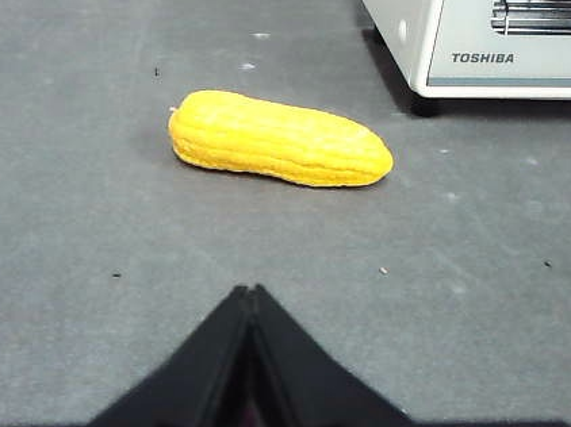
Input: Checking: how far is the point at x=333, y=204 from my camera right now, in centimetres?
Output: 35.5
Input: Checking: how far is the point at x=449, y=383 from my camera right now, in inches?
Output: 10.3
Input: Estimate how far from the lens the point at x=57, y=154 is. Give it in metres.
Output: 0.380
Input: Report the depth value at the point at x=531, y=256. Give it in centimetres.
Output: 33.0
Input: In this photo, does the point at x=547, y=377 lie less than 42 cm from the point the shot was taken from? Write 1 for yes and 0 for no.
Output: 1
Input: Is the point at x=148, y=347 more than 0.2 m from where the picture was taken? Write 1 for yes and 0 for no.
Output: 1
